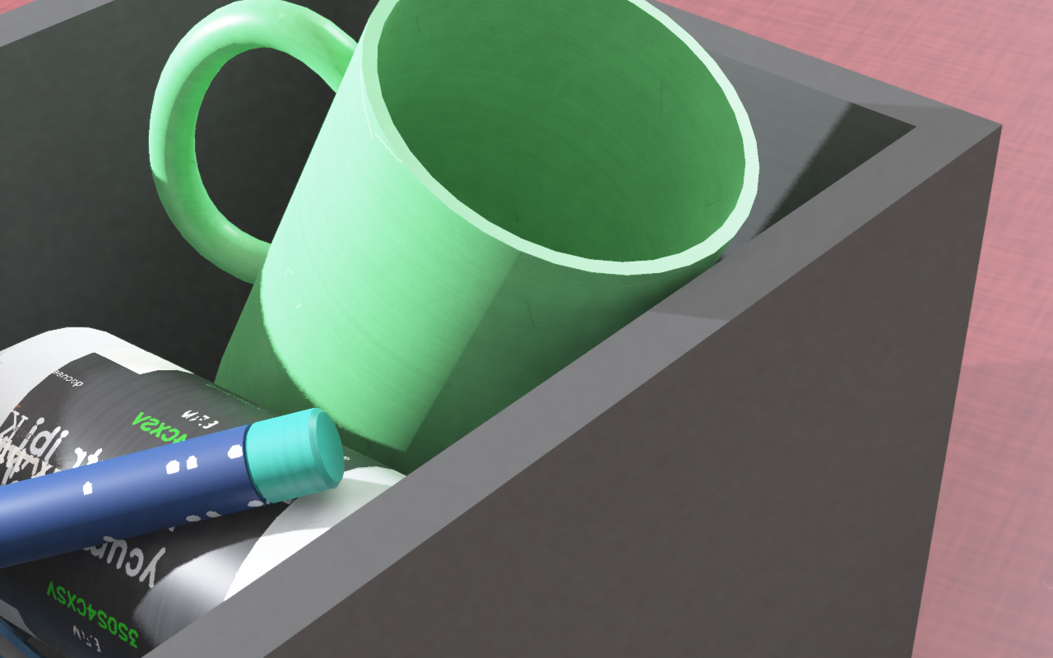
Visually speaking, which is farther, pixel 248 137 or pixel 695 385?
pixel 248 137

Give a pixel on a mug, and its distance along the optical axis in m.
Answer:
(418, 266), 0.395 m

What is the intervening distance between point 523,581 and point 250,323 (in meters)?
0.119

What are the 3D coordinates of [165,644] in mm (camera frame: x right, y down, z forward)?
(-53, 46, 310)

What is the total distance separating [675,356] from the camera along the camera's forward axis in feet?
1.232

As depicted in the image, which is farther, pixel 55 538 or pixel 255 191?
pixel 255 191

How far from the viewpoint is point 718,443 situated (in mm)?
401

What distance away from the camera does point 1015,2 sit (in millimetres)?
910

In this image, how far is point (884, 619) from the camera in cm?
51.2

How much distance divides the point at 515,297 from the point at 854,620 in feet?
0.493

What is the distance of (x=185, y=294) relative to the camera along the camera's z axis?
55.2 centimetres

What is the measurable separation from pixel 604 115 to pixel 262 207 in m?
0.138

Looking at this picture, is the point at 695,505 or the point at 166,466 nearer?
the point at 166,466

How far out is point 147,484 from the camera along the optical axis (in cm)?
37.7

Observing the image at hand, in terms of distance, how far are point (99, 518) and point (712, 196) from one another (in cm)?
14.1

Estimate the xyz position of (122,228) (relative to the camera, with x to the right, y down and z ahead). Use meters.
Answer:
(-0.101, -0.025, 0.524)

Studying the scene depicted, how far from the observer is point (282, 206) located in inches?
22.42

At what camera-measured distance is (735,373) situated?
395mm
